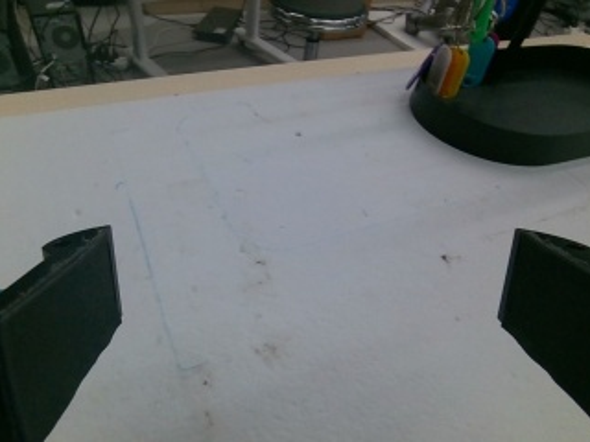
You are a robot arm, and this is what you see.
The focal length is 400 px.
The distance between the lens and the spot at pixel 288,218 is 265 millimetres.
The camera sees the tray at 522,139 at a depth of 323 millimetres.
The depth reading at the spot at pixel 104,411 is 166 millimetres.
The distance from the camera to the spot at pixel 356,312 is 218 millimetres.
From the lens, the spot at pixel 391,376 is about 195 millimetres away.
